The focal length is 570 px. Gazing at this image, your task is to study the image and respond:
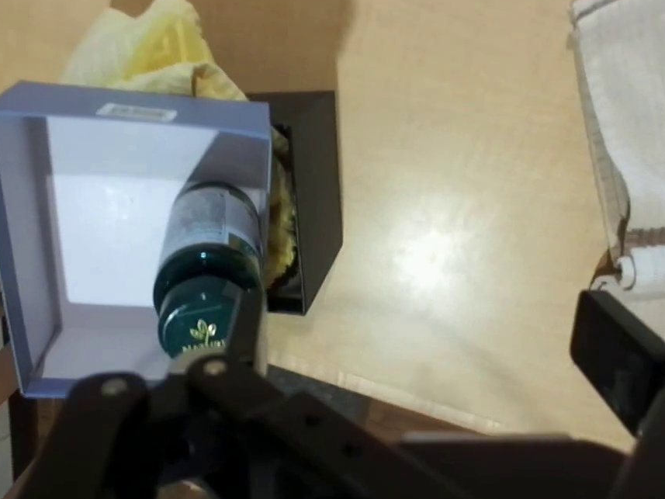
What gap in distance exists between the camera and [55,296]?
0.33 metres

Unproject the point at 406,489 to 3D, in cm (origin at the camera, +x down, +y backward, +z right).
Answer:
(3.1, -7.5, 1.0)

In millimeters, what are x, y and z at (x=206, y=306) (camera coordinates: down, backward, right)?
(23, -226, -50)

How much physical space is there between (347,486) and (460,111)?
13.76 inches

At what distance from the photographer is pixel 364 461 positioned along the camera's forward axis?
8.3 centimetres

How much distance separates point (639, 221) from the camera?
14.70 inches

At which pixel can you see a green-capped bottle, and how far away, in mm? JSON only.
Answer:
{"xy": [209, 264], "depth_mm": 242}

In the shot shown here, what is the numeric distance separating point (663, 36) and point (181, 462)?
36.4 cm

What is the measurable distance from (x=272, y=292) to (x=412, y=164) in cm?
14.0

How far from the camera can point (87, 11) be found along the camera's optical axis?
0.42 metres

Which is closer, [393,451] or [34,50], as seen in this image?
[393,451]

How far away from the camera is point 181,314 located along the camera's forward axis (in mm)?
225

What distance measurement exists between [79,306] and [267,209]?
5.21 inches

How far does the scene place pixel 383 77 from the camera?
394 millimetres

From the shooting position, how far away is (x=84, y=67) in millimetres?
319

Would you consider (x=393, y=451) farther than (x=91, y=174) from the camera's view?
No

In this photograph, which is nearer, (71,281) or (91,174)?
(91,174)

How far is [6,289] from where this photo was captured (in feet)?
0.90
